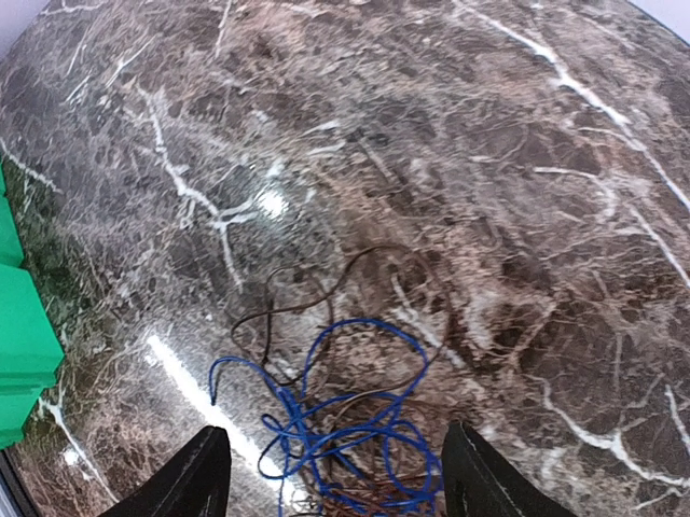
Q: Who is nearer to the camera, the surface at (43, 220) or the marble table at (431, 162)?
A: the marble table at (431, 162)
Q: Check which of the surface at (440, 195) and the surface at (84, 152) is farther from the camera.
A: the surface at (84, 152)
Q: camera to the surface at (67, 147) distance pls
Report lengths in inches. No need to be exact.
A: about 11 inches
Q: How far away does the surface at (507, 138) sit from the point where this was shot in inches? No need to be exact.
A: about 8 inches
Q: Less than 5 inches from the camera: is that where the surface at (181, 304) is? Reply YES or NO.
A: NO
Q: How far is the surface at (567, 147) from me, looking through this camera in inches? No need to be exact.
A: about 7 inches
